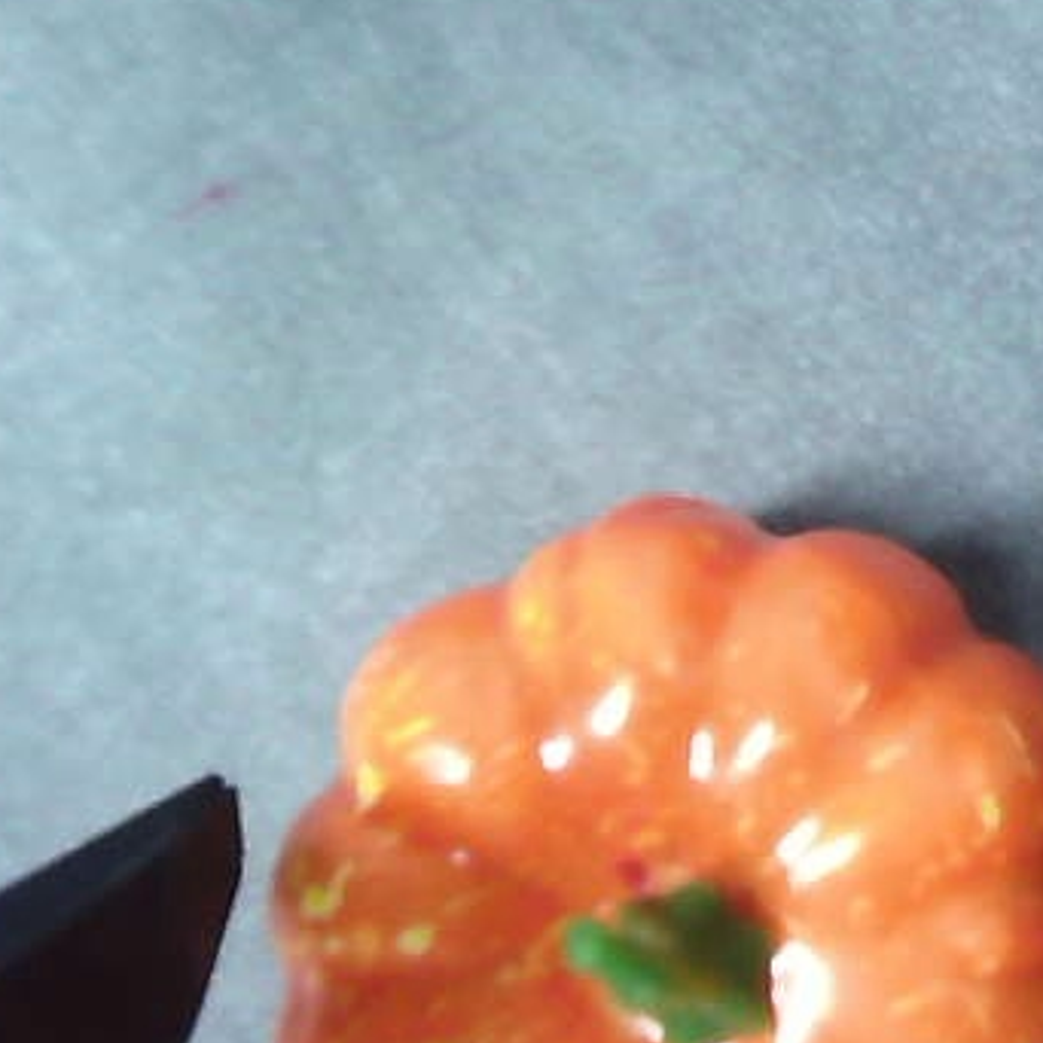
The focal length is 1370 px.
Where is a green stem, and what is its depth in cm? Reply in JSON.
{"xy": [678, 956], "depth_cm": 10.9}
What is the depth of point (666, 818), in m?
0.116
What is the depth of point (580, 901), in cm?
11.6
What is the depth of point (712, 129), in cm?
17.7
